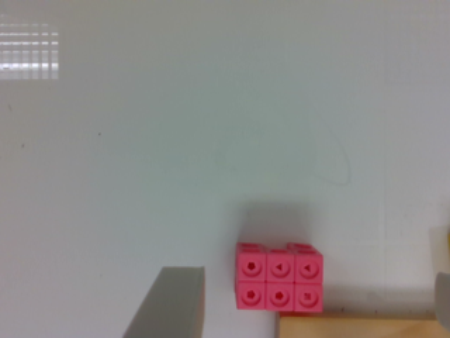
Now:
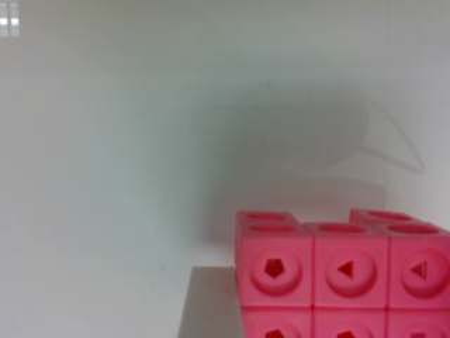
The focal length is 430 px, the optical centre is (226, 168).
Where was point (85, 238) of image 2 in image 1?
[162, 256]
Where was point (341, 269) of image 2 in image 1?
[277, 267]
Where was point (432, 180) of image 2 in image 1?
[334, 229]
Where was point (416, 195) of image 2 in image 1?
[326, 236]
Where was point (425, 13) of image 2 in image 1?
[328, 147]
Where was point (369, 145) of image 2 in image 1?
[302, 211]
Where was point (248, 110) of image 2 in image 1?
[242, 193]
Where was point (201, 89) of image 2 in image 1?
[219, 183]
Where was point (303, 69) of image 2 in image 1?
[268, 174]
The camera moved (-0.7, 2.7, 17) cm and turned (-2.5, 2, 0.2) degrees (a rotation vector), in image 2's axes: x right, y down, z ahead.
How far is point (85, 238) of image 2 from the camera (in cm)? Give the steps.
Match in image 1: (162, 256)
Lens distortion: small
Corrected for the turn = (162, 256) rotated by (2.5, -2, -0.2) degrees = (147, 237)
Parallax in x = 147 - 85 = 62 px
Pixels from centre = 147 - 226 = -79 px
Depth = (focal length * move right - pixels from centre * move ahead) / parallax = (430 * (-0.7) - (-79) * 17) / 62 = (-301 - (-1343)) / 62 = 1042 / 62 = 16.8 cm
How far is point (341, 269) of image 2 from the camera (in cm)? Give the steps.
Match in image 1: (277, 267)
Lens distortion: small
Corrected for the turn = (277, 267) rotated by (2.5, -2, -0.2) degrees = (262, 247)
Parallax in x = 262 - 341 = -79 px
Pixels from centre = 262 - 226 = 36 px
Depth = (focal length * move right - pixels from centre * move ahead) / parallax = (430 * (-0.7) - 36 * 17) / (-79) = (-301 - 612) / (-79) = -913 / (-79) = 11.6 cm
